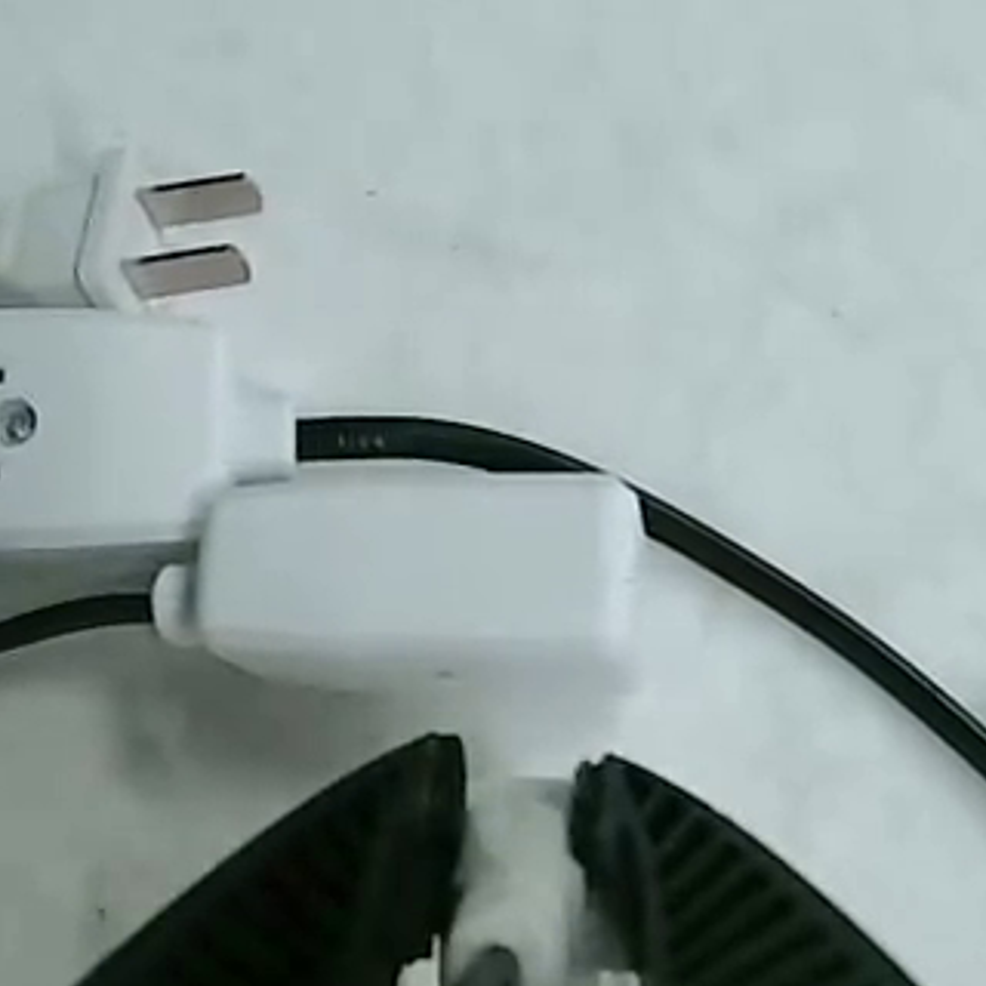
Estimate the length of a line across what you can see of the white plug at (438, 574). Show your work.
Physical span ~ 5.5 cm
Edge pixels: (161, 574), (633, 574)
Apparent span = 633 - 161 = 472 px
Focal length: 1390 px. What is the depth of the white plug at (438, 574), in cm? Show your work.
Depth = focal length * physical span / apparent span = 1390 * 5.5 / 472 = 16.2 cm
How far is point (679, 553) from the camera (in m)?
0.178
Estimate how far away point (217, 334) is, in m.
0.166
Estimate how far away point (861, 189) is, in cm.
18.9
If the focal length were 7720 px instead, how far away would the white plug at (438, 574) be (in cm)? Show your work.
Depth = focal length * physical span / apparent span = 7720 * 5.5 / 472 = 90.0 cm
